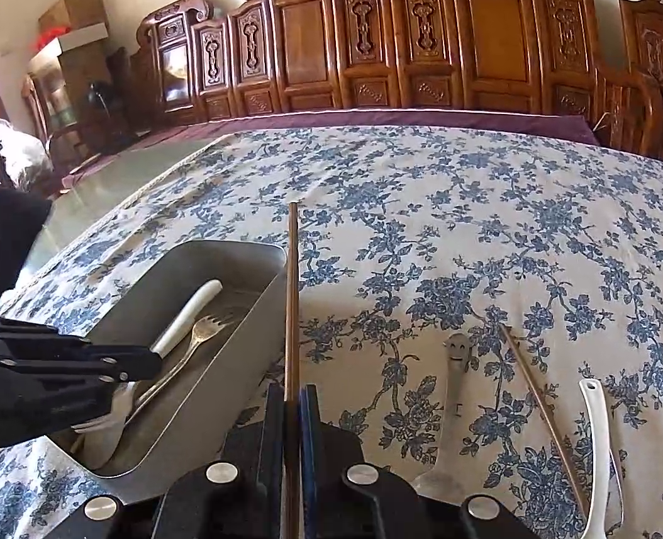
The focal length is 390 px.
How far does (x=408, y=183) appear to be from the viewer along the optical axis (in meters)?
0.477

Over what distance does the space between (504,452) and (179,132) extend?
171.4 centimetres

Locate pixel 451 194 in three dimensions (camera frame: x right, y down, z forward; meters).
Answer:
(0.143, -0.089, 0.440)

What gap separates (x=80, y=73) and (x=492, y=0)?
189.0cm

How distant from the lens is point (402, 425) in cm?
21.7

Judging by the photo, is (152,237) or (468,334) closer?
(468,334)

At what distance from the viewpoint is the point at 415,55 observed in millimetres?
1157

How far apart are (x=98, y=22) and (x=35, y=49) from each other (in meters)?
0.410

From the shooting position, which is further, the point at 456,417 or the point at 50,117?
the point at 50,117

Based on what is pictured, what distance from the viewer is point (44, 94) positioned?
145.7 centimetres

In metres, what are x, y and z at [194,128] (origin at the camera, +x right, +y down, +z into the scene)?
(-0.590, -0.636, 1.560)

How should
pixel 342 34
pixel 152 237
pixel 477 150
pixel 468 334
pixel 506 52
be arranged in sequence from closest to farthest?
pixel 468 334 → pixel 152 237 → pixel 477 150 → pixel 506 52 → pixel 342 34

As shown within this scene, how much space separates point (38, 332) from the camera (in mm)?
185

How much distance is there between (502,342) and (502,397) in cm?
4.7

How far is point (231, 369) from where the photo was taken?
22.3 centimetres

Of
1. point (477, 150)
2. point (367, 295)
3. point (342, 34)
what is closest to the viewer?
point (367, 295)

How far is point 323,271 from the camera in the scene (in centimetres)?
35.3

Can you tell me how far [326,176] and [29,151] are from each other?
1.842 metres

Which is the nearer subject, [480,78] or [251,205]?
[251,205]

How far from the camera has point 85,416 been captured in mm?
137

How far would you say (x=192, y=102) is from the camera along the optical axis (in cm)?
162.8

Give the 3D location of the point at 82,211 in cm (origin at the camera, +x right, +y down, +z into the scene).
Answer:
(-48.6, -12.6, 64.8)

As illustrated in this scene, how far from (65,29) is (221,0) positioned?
94.4 centimetres
